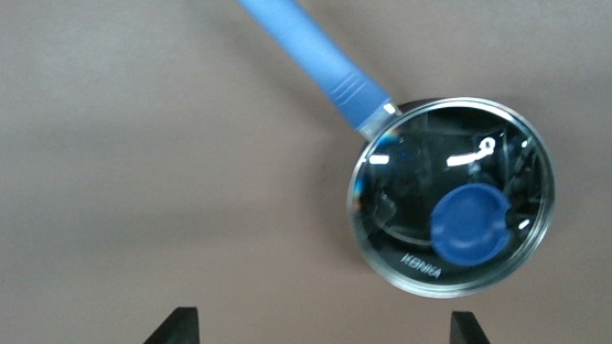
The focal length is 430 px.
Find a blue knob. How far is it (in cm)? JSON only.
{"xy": [468, 223], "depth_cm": 30.3}
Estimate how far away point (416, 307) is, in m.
0.46
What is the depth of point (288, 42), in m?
0.30
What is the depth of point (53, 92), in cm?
40.1
